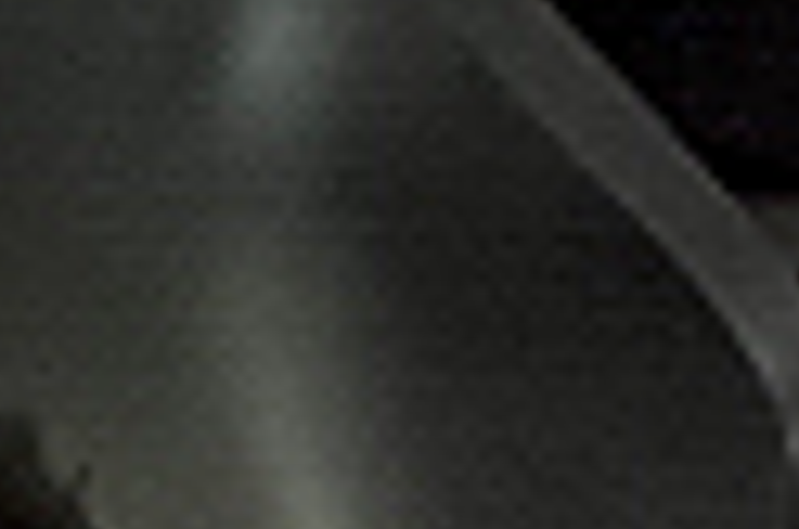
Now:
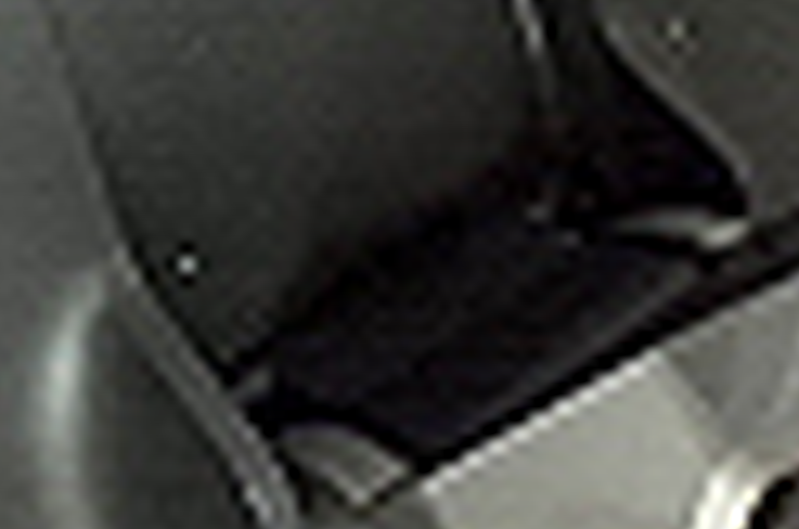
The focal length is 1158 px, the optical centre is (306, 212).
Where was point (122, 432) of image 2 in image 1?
[401, 215]
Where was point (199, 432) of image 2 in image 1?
[611, 209]
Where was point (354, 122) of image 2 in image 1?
out of view
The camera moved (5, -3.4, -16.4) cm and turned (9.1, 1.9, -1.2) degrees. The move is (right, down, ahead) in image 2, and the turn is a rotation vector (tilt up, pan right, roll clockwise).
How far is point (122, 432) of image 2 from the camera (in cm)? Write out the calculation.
Match in image 1: (401, 215)
Lens distortion: small
Corrected for the turn = (401, 215) rotated by (-9.1, -1.9, 1.2) degrees = (361, 402)
Shift in x = 361 - 122 = 239 px
Pixels from centre = 361 - 306 = 55 px
Depth = (focal length * move right - pixels from centre * move ahead) / shift = (1158 * 5 - 55 * (-16.4)) / 239 = (5790 - (-902)) / 239 = 6692 / 239 = 28.0 cm
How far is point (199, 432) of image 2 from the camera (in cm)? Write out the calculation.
Match in image 1: (611, 209)
Lens distortion: small
Corrected for the turn = (611, 209) rotated by (-9.1, -1.9, 1.2) degrees = (572, 400)
Shift in x = 572 - 199 = 373 px
Pixels from centre = 572 - 306 = 266 px
Depth = (focal length * move right - pixels from centre * move ahead) / shift = (1158 * 5 - 266 * (-16.4)) / 373 = (5790 - (-4362.4)) / 373 = 10152.4 / 373 = 27.2 cm
